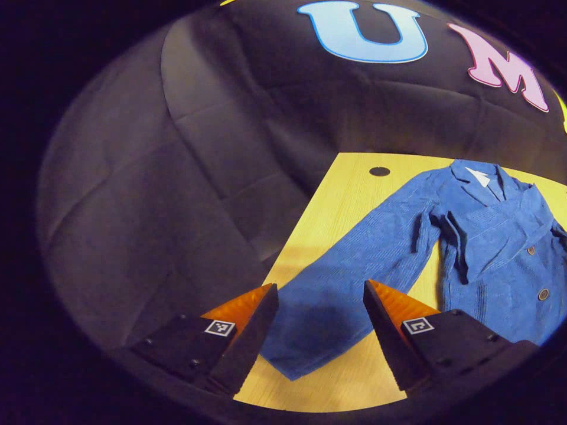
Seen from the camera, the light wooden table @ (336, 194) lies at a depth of 36.1 centimeters.
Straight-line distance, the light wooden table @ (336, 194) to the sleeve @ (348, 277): 20.7 centimeters.
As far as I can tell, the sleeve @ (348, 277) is 20.3 centimeters from the camera.
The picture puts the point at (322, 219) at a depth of 31.2 centimeters.
